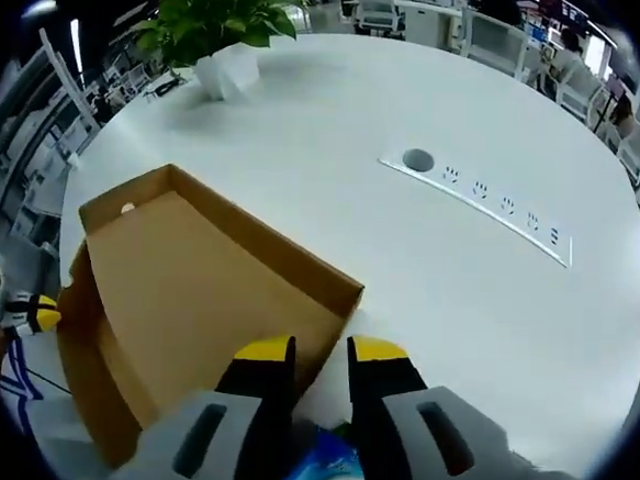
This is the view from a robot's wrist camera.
### The spot at 351,156 from the spot at 169,361, distance (millimeters)?
289 mm.

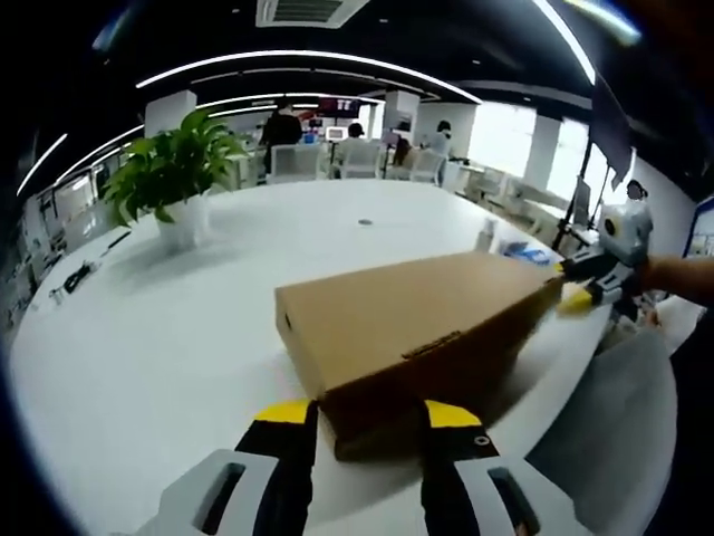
### The spot at 475,127 from the spot at 433,175, distance (millimeters)?
2775 mm.

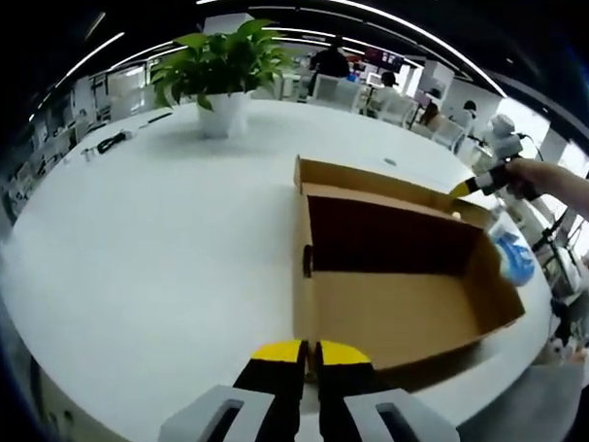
### The spot at 346,130 from the spot at 462,334, distance (millimeters)?
693 mm.

